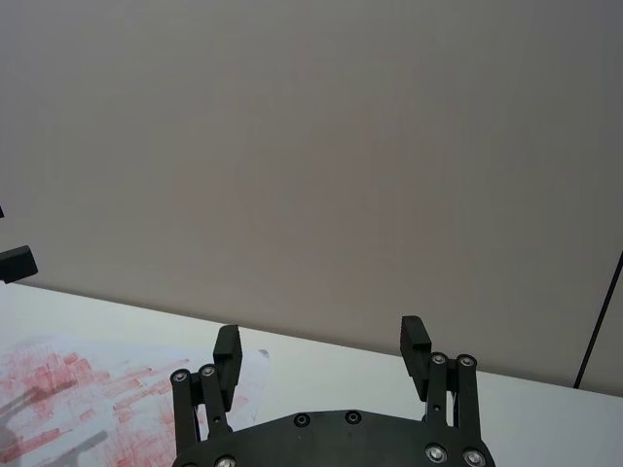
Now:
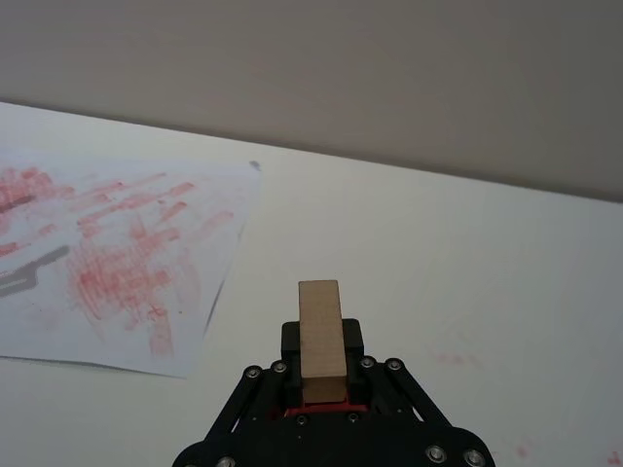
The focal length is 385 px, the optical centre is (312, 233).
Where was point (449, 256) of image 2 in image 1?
hidden
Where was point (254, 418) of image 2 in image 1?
on the gripper
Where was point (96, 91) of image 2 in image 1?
[130, 283]
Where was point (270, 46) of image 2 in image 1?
[279, 262]
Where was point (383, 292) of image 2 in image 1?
out of view
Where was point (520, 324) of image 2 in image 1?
out of view
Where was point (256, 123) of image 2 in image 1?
[263, 313]
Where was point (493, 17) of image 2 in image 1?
[437, 255]
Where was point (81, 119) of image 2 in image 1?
[115, 307]
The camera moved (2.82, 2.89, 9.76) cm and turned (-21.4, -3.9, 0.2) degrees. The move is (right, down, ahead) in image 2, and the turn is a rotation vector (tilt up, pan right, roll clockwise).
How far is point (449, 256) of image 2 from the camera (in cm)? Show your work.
Same point in image 1: hidden, so can't triangulate
Depth ~ 27.2 cm
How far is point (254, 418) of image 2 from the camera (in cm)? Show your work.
Same point in image 1: it moves with the camera, so can't triangulate
Depth ~ 11.8 cm
